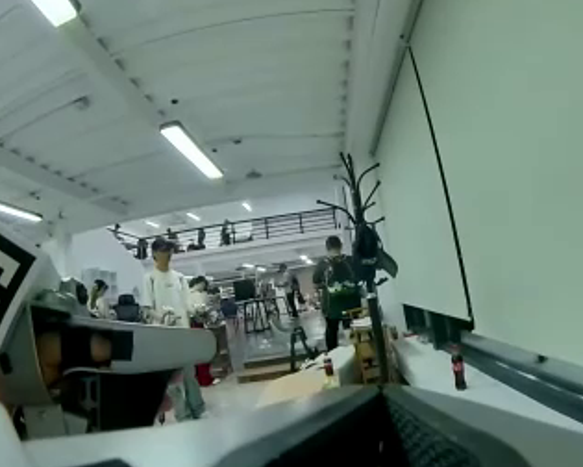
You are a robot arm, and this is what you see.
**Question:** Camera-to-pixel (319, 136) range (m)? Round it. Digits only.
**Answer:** 3.5

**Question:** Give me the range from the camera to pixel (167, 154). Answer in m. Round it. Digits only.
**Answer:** 3.6

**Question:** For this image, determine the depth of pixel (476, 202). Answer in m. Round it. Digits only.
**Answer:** 1.0

